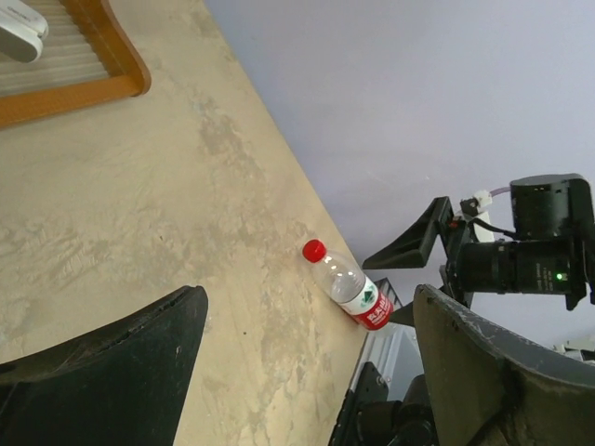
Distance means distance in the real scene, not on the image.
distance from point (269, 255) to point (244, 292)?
Roughly 0.075m.

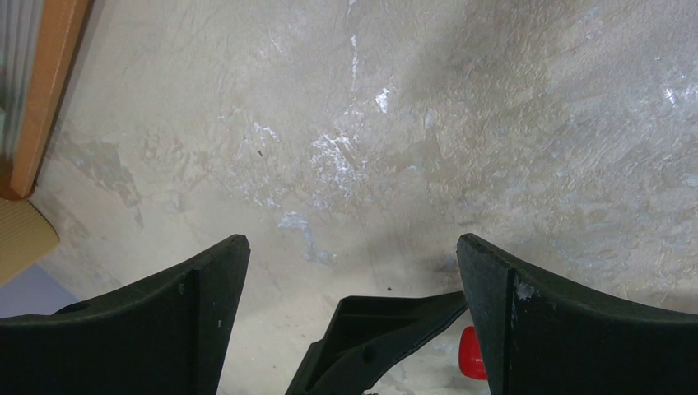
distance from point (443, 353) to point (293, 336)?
Roughly 0.182m.

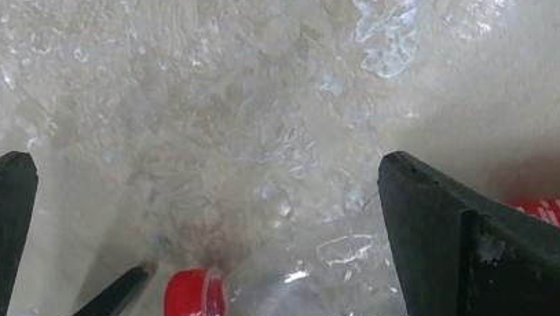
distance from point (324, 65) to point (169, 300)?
Roughly 0.120m.

